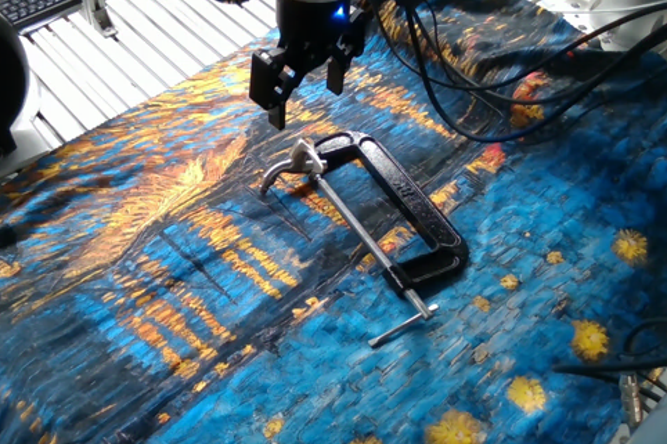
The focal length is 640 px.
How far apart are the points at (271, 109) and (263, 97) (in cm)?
3.5
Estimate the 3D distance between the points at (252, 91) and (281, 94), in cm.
3.1
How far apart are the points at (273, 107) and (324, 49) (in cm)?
8.2
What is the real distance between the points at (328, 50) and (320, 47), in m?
0.009
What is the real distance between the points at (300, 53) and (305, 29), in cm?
3.7
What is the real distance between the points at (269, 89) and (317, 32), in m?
0.08
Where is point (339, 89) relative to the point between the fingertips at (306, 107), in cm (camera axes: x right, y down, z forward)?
3.9, -2.2, 0.5
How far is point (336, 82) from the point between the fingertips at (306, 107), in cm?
4.7
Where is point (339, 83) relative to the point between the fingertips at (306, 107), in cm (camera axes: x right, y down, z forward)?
3.9, -2.7, -0.1
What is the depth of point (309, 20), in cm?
62.1
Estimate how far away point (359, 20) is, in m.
0.69
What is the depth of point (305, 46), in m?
0.66
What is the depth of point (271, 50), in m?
0.65
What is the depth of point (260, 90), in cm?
68.1
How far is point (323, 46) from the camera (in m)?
0.68
